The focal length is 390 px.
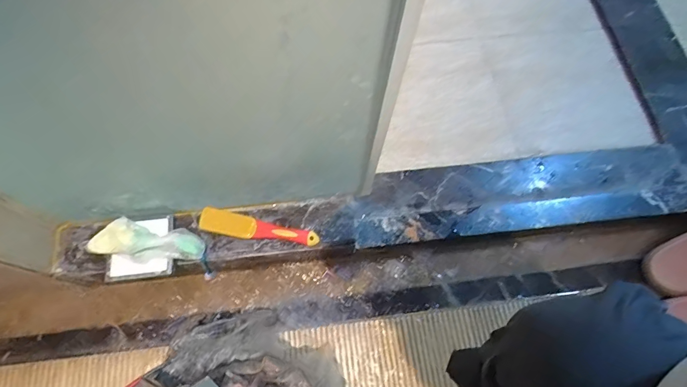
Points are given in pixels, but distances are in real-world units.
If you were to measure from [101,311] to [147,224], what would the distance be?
0.185m

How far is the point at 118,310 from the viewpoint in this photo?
622mm

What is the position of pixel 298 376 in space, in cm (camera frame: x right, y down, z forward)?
(-5.4, 22.0, 47.2)

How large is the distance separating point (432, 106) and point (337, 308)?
40.8 cm

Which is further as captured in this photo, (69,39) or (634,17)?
(634,17)

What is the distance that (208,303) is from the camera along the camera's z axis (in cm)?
63.3

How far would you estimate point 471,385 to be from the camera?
1.420 ft

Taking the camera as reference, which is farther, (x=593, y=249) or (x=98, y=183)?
(x=593, y=249)

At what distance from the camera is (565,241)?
0.653 meters

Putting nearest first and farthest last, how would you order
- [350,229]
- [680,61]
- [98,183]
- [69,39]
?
[69,39], [98,183], [350,229], [680,61]

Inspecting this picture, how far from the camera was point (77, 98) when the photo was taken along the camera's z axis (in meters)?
0.458

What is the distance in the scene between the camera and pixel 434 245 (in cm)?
65.4

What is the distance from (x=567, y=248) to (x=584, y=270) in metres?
0.045

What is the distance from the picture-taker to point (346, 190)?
1.914 feet

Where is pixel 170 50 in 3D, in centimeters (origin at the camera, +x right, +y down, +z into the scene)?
(-19.9, -16.5, 45.3)

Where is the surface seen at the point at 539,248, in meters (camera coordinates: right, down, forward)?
(0.329, 0.093, 0.661)

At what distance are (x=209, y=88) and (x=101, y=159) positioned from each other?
0.166 meters

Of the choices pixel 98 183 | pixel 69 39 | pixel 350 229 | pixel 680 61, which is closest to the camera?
pixel 69 39

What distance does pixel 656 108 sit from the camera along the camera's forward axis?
26.94 inches

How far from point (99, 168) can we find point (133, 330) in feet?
0.895

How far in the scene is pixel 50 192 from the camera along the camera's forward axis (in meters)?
0.483

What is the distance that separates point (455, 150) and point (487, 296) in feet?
0.862

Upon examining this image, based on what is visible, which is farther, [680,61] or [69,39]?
[680,61]
